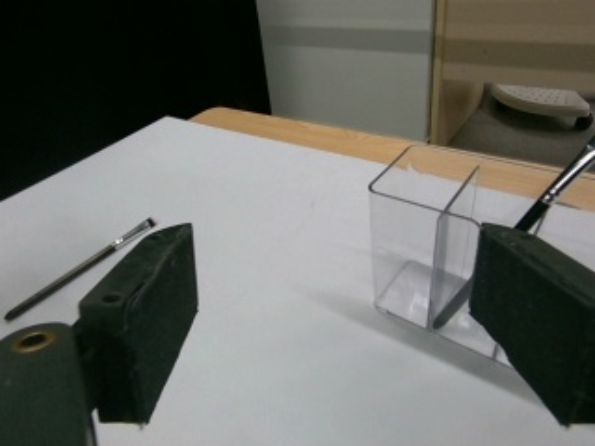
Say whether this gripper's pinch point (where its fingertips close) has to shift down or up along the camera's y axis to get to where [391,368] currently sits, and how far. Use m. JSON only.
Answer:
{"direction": "down", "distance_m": 0.081}

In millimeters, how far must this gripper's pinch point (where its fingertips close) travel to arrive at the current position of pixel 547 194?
159

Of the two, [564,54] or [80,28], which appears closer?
[564,54]

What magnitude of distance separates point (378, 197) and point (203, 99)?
5.177 feet

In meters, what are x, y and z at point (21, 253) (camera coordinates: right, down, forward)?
(-0.275, 0.031, 0.398)

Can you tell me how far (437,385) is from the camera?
235 millimetres

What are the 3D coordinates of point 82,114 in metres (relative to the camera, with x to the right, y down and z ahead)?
(-0.703, -0.356, 1.315)

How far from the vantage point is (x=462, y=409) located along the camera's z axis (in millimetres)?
222

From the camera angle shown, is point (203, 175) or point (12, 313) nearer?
point (12, 313)

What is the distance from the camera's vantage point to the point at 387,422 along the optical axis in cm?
22.2

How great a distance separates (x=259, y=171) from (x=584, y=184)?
0.321 meters

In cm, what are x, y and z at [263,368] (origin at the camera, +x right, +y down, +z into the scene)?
(-2.2, 9.4, 26.0)

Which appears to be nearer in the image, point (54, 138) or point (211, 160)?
point (211, 160)

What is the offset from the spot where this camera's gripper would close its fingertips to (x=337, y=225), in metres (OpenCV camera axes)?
(0.027, -0.006, 0.253)

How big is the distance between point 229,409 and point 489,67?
1.383m

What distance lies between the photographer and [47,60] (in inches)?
46.95

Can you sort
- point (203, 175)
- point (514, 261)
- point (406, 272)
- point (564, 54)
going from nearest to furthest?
point (514, 261) < point (406, 272) < point (203, 175) < point (564, 54)

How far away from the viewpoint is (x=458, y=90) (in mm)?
1563

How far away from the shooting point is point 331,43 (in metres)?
1.541

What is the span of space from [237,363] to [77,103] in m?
1.315

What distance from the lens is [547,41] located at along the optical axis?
3.790 ft

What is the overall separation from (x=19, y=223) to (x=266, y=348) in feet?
1.138

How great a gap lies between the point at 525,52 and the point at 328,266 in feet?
4.035

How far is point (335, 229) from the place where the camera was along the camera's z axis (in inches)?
14.28

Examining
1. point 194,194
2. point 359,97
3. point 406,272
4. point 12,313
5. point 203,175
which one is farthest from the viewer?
point 359,97

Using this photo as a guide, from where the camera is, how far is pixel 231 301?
0.311 meters

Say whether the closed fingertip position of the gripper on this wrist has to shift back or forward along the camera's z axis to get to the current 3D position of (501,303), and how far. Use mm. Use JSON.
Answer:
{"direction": "back", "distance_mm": 24}
